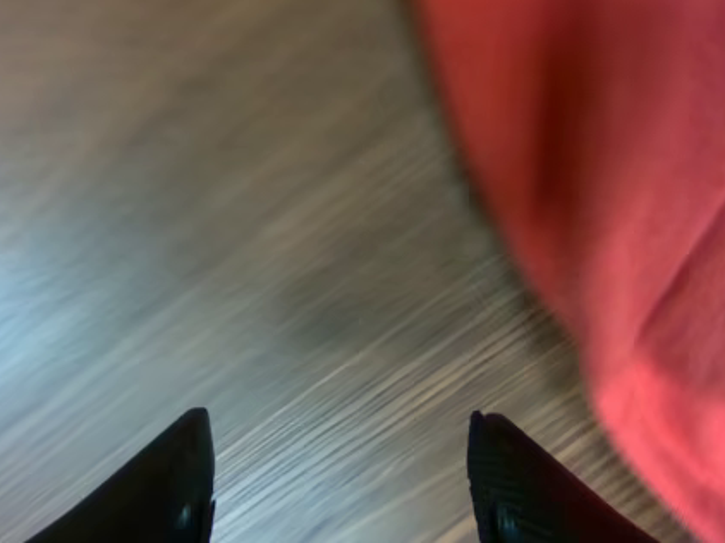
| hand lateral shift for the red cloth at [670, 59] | right 6 centimetres |
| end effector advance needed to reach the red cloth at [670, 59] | 4 centimetres |
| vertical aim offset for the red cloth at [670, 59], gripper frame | up 6 centimetres |
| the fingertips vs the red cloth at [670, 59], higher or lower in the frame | lower |
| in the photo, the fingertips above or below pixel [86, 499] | above |
